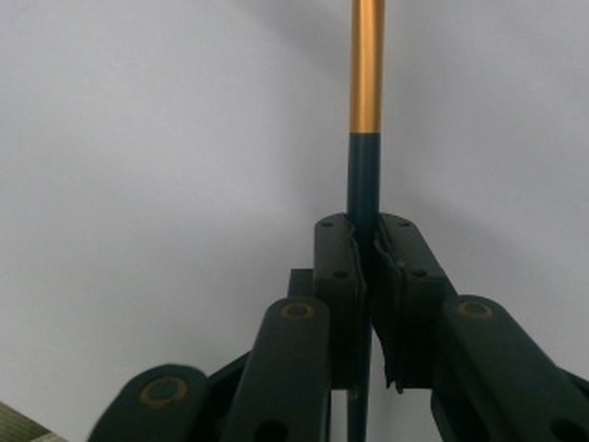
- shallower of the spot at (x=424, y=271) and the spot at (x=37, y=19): spot at (x=424, y=271)
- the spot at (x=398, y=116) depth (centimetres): 11.9
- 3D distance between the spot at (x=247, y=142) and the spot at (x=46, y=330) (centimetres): 9.2
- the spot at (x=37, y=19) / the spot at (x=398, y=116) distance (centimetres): 10.9
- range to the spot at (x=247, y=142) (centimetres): 12.4
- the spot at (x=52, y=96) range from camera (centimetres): 12.5
